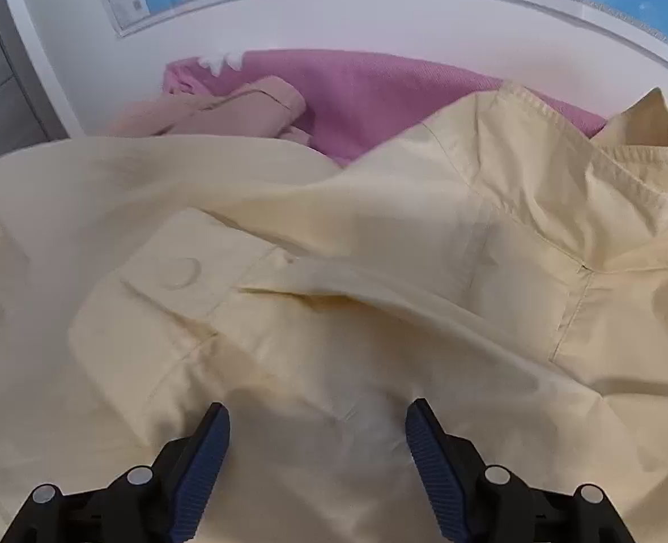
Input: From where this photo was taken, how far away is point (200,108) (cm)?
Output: 28.7 centimeters.
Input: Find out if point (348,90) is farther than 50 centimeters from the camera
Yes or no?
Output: No.
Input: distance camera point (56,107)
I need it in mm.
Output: 825 millimeters.
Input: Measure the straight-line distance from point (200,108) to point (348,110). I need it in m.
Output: 0.136 meters.
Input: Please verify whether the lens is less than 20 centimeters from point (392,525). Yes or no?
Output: Yes.
